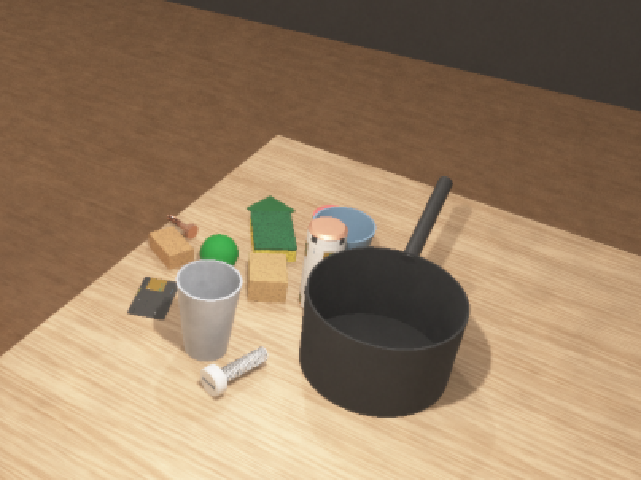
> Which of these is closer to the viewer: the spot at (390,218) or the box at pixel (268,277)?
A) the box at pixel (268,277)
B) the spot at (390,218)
A
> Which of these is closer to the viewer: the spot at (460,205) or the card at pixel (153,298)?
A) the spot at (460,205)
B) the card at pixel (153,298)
B
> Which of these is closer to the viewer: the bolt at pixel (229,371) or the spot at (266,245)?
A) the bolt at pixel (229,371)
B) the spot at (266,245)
A
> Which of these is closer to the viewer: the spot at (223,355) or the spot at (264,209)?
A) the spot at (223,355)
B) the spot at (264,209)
A
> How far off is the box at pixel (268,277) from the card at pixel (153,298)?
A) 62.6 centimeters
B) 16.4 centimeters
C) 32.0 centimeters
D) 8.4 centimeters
B
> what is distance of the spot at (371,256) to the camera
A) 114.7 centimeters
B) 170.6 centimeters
A
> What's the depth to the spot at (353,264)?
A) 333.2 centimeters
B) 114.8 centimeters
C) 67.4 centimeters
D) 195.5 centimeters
B
